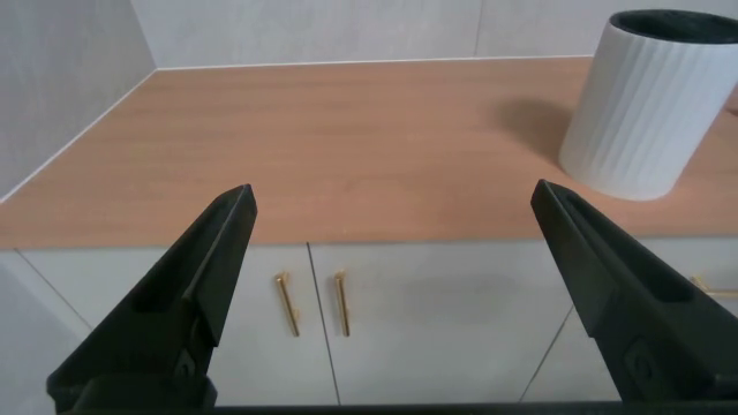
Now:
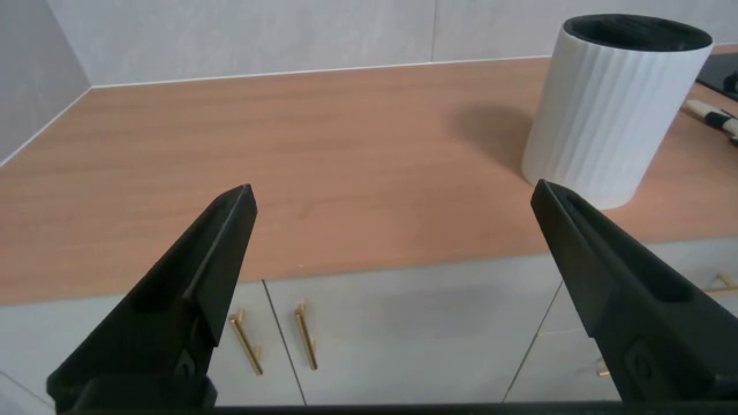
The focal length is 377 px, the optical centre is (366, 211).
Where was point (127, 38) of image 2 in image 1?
[191, 25]
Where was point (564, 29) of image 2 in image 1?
[610, 22]
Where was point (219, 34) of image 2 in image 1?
[274, 23]
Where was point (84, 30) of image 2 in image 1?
[154, 17]
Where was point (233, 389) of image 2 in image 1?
[269, 351]
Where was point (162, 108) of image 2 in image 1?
[218, 90]
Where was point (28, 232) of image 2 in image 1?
[106, 189]
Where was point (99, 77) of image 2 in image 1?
[165, 61]
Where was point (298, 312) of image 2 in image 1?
[338, 277]
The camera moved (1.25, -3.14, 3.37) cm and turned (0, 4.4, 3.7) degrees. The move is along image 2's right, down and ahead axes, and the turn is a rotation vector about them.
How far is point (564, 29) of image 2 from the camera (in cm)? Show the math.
Same point in image 1: (610, 22)
Lens distortion: small
Corrected for the turn = (610, 22) rotated by (0, -4.4, -3.7) degrees = (559, 16)
Parallax in y = 16 − 29 = -13 px
Pixels from centre = 16 − 211 = -195 px
Depth = (focal length × move down − pixels from centre × move ahead) ÷ parallax = (377 × (-3.14) − (-195) × 3.37) ÷ (-13) = (-1183.78 − (-657.15)) ÷ (-13) = -526.63 ÷ (-13) = 40.5 cm
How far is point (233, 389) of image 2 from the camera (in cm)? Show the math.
Same point in image 1: (269, 351)
Lens distortion: small
Corrected for the turn = (269, 351) rotated by (0, -4.4, -3.7) degrees = (247, 361)
Parallax in y = 361 − 389 = -28 px
Pixels from centre = 361 − 211 = 150 px
Depth = (focal length × move down − pixels from centre × move ahead) ÷ parallax = (377 × (-3.14) − 150 × 3.37) ÷ (-28) = (-1183.78 − 505.5) ÷ (-28) = -1689.28 ÷ (-28) = 60.3 cm
